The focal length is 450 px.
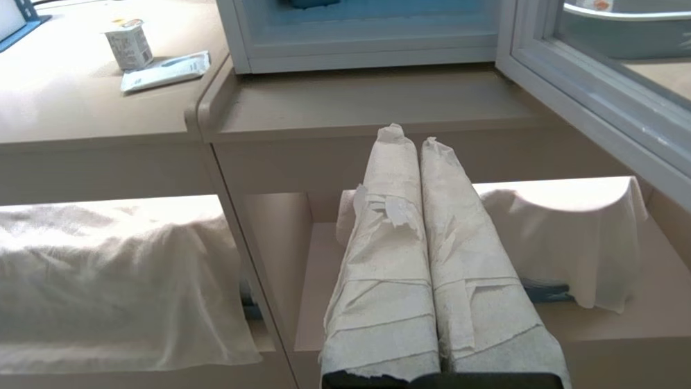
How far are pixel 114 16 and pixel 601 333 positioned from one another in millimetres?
1126

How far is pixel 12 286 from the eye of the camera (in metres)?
0.91

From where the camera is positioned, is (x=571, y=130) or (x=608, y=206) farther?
(x=608, y=206)

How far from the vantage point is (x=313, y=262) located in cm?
101.1

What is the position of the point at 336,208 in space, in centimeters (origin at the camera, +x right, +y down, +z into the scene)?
(-2.1, 3.4, 108.0)

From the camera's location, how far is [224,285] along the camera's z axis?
86.3 centimetres

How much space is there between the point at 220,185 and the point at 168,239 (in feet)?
0.96

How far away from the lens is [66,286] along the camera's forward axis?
34.98 inches

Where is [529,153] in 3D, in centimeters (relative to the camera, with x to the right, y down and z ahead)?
(22.3, -5.0, 53.4)

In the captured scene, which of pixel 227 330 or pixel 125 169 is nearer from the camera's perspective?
pixel 125 169

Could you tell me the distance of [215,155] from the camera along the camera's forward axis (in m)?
0.56

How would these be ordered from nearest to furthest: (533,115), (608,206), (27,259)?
(533,115) < (608,206) < (27,259)

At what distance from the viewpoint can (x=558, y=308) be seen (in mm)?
858

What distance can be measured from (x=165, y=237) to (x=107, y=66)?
30.1 centimetres

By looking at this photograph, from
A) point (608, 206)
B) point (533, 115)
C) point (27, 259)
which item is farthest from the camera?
point (27, 259)

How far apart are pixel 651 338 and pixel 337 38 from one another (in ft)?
2.57

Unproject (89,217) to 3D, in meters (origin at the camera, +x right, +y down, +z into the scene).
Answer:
(-0.495, 0.043, 0.909)

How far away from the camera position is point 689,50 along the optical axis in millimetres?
341

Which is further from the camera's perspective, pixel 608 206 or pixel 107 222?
pixel 107 222

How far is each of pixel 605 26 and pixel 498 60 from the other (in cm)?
13.4

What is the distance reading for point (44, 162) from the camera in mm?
574

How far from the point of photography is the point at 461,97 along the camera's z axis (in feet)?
1.77

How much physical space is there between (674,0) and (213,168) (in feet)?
1.67
